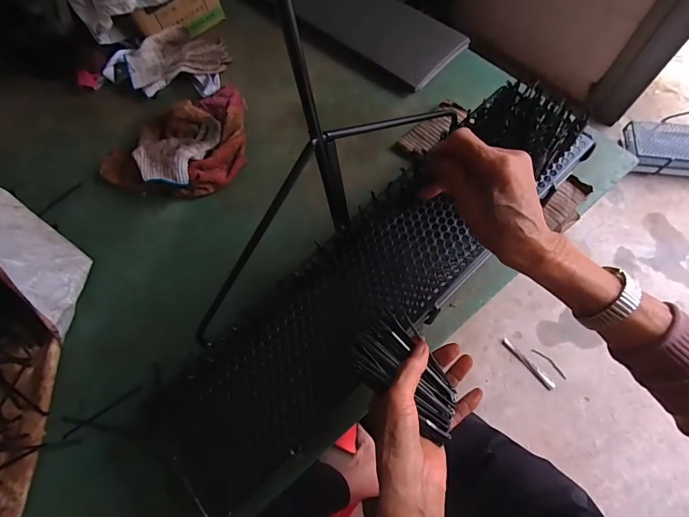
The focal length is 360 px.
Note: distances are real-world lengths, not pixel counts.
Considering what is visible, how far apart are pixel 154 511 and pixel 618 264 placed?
1318mm

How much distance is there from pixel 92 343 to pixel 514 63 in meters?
1.614

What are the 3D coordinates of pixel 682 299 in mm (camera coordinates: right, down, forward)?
(1022, 124, 1075)

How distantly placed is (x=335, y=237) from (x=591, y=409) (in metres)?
0.943

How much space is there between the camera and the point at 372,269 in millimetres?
420

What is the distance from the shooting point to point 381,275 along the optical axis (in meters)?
0.417

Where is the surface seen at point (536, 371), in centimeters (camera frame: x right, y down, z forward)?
(54.1, 31.8, 100.5)

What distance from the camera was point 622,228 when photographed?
1.151 metres

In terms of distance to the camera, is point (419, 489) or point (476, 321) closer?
point (419, 489)

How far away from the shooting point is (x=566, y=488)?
411mm

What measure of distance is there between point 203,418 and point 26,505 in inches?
9.96

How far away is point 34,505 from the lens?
1.397 feet

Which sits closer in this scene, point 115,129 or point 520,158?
point 520,158

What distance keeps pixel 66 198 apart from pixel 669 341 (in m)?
0.815

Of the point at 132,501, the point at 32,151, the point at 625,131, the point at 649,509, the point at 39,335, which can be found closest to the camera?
the point at 132,501

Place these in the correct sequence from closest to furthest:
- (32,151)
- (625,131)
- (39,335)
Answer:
(39,335)
(32,151)
(625,131)

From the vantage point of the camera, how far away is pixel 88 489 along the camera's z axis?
430 mm

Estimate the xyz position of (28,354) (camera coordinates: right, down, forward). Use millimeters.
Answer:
(-430, 130, 485)

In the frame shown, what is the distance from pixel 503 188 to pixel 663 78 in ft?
5.778

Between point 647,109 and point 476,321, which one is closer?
point 476,321

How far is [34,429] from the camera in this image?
17.49 inches

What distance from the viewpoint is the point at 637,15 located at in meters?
1.040

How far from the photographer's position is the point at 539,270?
29.7 cm
